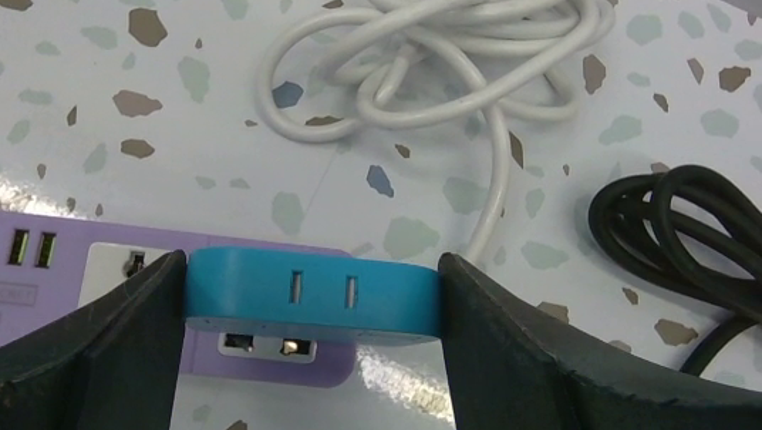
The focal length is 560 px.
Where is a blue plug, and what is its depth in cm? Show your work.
Pixel: (310, 296)
Endpoints: (187, 286), (441, 307)
Apparent size = √((441 − 187)² + (307 − 286)²) = 255 px
Real size ≈ 6.0 cm
Distance from the camera = focal length × real size ÷ apparent size = 560 × 6.0 ÷ 255 = 13.2 cm
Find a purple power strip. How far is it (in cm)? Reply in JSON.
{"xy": [67, 266], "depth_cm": 19.3}
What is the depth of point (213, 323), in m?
0.13
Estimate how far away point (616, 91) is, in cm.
26.7
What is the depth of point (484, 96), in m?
0.20
